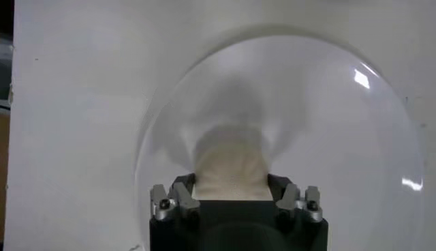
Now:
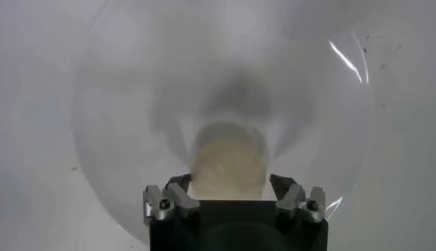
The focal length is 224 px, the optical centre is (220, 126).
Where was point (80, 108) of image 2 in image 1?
[142, 191]
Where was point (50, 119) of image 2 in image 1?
[112, 202]
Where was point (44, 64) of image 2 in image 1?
[105, 148]
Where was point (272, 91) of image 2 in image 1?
[325, 161]
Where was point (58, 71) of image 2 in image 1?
[118, 155]
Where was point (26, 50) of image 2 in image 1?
[89, 136]
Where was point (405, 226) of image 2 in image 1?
out of view
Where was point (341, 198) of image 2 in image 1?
out of view
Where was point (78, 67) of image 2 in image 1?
[139, 150]
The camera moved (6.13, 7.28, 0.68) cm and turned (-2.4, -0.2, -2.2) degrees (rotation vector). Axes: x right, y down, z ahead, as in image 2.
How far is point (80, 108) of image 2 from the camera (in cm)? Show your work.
Match in image 1: (142, 191)
Lens distortion: small
With the camera's turn undone = (142, 191) rotated by (2.4, 0.2, 2.2) degrees = (141, 178)
Parallax in y = 178 - 108 = 70 px
Pixels from centre = 178 - 126 = 52 px
Depth = (focal length * move down - pixels from centre * move ahead) / parallax = (224 * 7.28 - 52 * 0.68) / 70 = (1630.72 - 35.36) / 70 = 1595.36 / 70 = 22.8 cm
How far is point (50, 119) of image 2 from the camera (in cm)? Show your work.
Match in image 1: (112, 202)
Lens distortion: small
With the camera's turn undone = (112, 202) rotated by (2.4, 0.2, 2.2) degrees = (112, 187)
Parallax in y = 187 - 119 = 68 px
Pixels from centre = 187 - 126 = 61 px
Depth = (focal length * move down - pixels from centre * move ahead) / parallax = (224 * 7.28 - 61 * 0.68) / 68 = (1630.72 - 41.48) / 68 = 1589.24 / 68 = 23.4 cm
